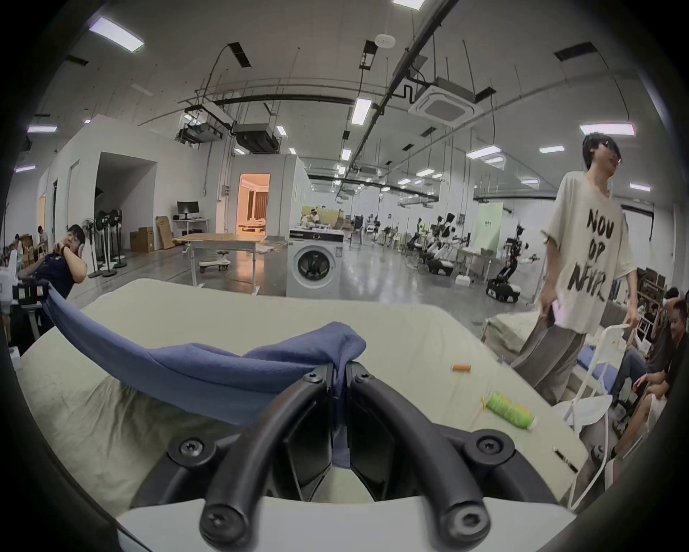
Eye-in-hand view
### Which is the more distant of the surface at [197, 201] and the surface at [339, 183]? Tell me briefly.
I'd go with the surface at [339, 183].

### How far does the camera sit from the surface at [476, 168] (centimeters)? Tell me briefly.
586 cm from the camera.

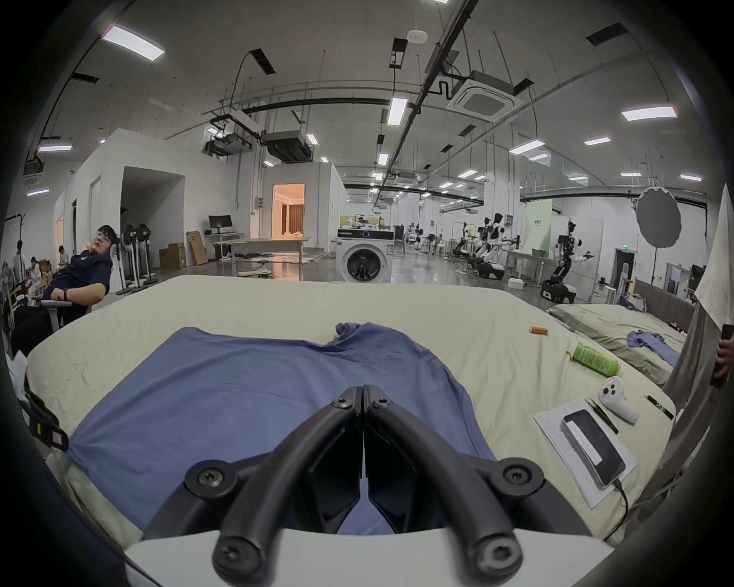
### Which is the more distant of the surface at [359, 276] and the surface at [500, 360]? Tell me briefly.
I'd go with the surface at [359, 276].

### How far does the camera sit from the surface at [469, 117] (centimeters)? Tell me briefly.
529 cm from the camera.

